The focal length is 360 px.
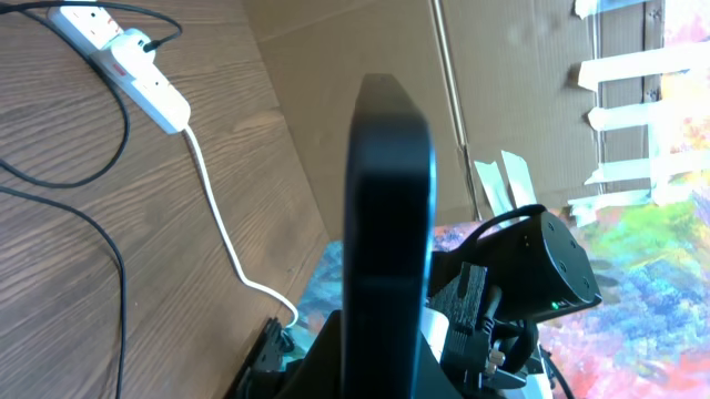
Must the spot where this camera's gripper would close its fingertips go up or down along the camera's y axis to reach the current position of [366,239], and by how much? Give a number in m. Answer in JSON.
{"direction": "up", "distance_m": 0.028}

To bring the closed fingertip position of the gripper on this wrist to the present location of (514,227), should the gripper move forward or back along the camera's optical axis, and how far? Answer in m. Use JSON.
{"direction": "forward", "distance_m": 0.127}

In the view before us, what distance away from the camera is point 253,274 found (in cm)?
71.6

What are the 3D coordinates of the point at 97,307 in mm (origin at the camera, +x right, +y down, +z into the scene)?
(-305, 126, 420)

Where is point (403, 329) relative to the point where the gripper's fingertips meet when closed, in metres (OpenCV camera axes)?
(0.008, -0.014, -0.039)

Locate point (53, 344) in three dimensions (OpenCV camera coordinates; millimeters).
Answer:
(-316, 150, 373)

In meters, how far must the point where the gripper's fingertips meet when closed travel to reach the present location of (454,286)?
0.16

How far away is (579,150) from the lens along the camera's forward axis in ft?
2.86

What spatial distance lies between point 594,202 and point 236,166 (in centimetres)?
87.6

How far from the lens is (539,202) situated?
0.94 metres

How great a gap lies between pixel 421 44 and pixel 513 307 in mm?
754

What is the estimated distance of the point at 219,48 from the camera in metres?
0.74

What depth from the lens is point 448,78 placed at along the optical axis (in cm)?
85.4

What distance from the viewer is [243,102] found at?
2.601 feet

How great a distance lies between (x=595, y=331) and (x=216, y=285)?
3.656ft

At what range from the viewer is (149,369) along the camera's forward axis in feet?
1.53

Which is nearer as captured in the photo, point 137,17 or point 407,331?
point 407,331

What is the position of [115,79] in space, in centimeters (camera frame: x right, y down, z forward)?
(-32.6, -16.5, 48.6)

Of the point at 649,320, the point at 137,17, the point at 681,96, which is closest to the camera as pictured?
the point at 137,17

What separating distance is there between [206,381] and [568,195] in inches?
35.88

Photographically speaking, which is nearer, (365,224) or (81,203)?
(365,224)

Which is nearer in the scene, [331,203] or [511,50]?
[511,50]

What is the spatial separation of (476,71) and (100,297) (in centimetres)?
82.9

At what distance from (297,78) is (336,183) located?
300 millimetres

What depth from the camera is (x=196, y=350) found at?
0.55m

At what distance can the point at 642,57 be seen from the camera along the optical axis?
767 mm

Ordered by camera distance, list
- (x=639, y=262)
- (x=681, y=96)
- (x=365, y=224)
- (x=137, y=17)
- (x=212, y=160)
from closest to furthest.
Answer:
(x=365, y=224), (x=137, y=17), (x=212, y=160), (x=681, y=96), (x=639, y=262)
